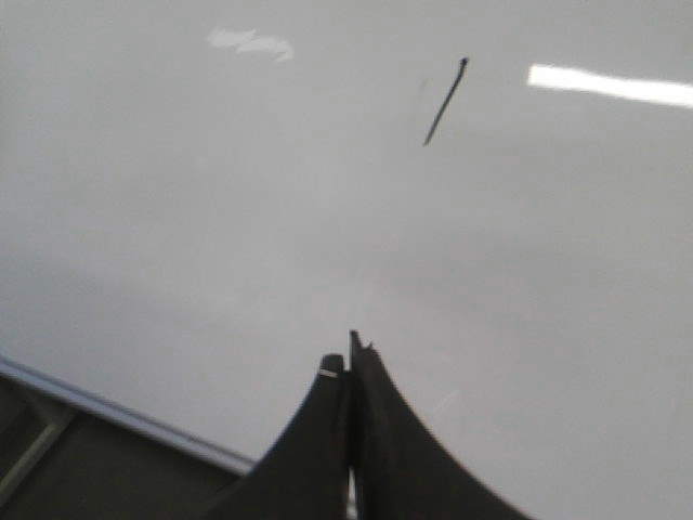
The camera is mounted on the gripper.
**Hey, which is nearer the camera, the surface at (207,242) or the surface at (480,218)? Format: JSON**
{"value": "surface at (480,218)"}

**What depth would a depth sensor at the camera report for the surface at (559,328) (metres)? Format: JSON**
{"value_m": 0.357}

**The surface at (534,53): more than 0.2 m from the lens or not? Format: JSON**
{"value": true}

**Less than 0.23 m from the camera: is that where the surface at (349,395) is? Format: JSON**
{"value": true}

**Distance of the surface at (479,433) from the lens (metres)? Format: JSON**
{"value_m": 0.394}

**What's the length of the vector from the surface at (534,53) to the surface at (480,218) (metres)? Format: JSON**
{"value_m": 0.106}

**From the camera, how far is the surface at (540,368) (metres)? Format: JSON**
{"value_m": 0.368}

